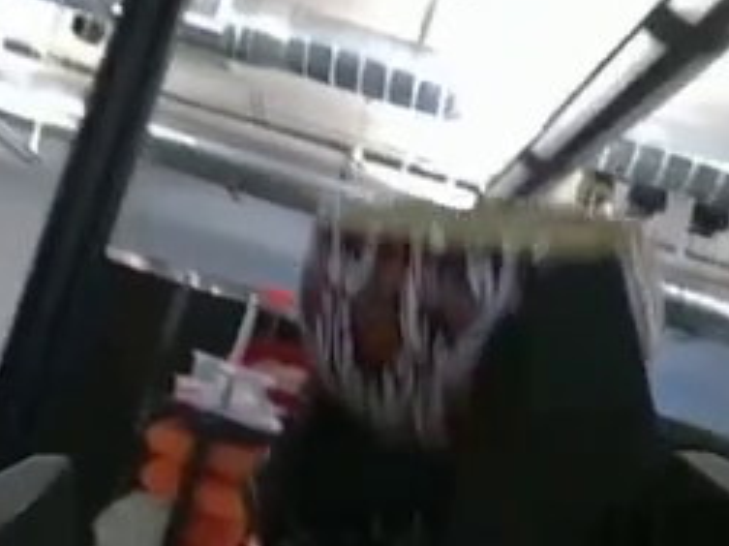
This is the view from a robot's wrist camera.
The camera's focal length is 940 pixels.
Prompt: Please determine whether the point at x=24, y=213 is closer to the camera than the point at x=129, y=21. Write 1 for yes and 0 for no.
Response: 0

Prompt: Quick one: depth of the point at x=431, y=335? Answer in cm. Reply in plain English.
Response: The point at x=431, y=335 sits about 14.8 cm away.

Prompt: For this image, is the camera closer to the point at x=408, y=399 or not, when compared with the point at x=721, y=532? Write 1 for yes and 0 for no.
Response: 0

